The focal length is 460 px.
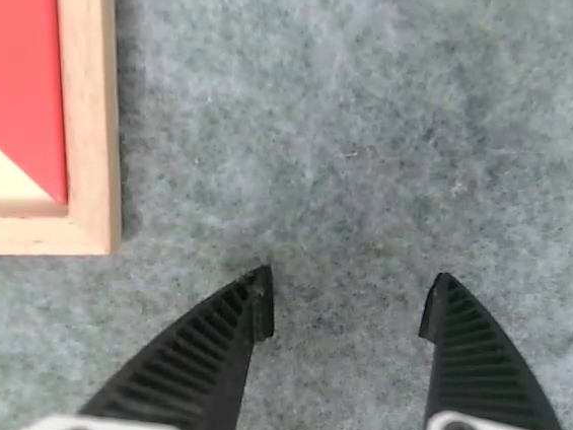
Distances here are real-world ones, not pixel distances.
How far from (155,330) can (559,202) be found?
0.116m

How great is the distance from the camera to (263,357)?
0.422ft

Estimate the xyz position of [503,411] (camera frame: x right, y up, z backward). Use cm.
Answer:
(3.7, -3.4, -8.0)

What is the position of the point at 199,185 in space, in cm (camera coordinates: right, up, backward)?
(-2.3, 0.8, -12.0)

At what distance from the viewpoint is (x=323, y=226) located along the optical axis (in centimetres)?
12.3

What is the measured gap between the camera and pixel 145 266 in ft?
0.405

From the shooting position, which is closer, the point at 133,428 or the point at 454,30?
the point at 133,428

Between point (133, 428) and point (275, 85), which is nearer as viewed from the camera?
point (133, 428)

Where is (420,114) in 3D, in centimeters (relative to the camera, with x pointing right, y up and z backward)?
(3.5, 2.6, -11.9)

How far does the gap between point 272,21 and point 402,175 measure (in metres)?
0.052

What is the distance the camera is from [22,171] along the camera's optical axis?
0.380 ft

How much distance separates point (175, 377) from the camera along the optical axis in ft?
0.287

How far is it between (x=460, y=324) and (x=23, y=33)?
119mm

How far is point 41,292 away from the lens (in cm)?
12.4

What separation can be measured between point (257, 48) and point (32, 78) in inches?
2.09

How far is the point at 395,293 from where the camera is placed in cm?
12.8

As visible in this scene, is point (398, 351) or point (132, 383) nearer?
point (132, 383)

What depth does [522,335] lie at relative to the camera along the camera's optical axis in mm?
133

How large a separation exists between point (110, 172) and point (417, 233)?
0.266 feet

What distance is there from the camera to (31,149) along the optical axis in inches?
4.36

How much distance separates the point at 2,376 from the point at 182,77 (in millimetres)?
93
